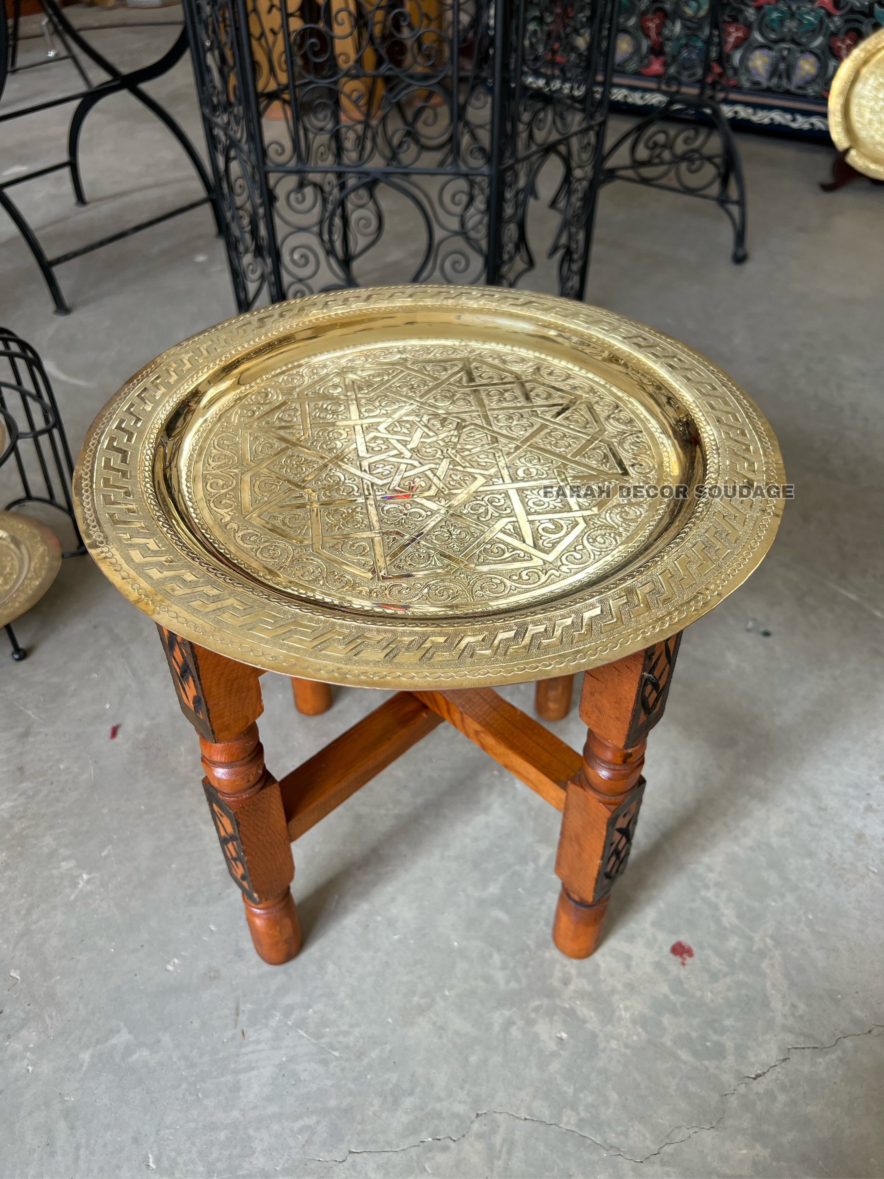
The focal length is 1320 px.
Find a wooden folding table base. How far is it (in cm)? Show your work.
Position in the image: (396, 730)
Edge pixels: (205, 776), (640, 772)
Apparent size = √((640 - 205)² + (776 - 772)²) = 435 px
Physical size ≈ 38.8 cm
Depth = focal length × physical size / apparent size = 1320 × 38.8 / 435 = 117.7 cm
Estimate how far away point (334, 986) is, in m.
1.26
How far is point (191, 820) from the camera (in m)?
1.42
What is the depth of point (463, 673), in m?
0.94
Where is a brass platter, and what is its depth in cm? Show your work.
Position in the image: (428, 487)
Edge pixels: (74, 487), (782, 481)
Apparent size = √((782 - 74)² + (487 - 481)²) = 708 px
Physical size ≈ 61.1 cm
Depth = focal length × physical size / apparent size = 1320 × 61.1 / 708 = 113.9 cm
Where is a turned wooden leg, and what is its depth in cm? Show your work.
Position in the image: (239, 790)
Edge pixels: (195, 644), (287, 960)
Apparent size = √((287 - 195)² + (960 - 644)²) = 329 px
Physical size ≈ 27.8 cm
Depth = focal length × physical size / apparent size = 1320 × 27.8 / 329 = 111.5 cm
